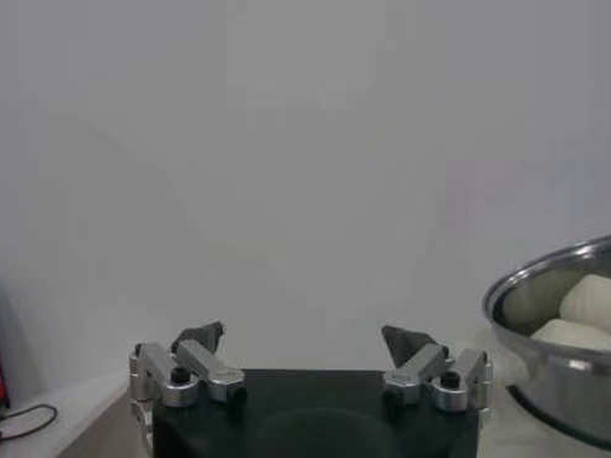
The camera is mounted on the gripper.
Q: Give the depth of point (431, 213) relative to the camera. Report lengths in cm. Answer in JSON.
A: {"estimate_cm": 63}
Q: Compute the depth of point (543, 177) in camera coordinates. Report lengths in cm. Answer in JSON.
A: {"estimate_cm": 60}
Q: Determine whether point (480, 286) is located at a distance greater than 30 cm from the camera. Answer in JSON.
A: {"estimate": true}
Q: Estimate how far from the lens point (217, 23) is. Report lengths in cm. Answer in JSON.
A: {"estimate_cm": 64}
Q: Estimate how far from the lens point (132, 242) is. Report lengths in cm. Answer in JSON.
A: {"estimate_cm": 70}
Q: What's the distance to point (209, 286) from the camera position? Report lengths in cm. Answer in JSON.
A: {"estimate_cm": 69}
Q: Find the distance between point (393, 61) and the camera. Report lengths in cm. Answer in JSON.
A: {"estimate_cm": 61}
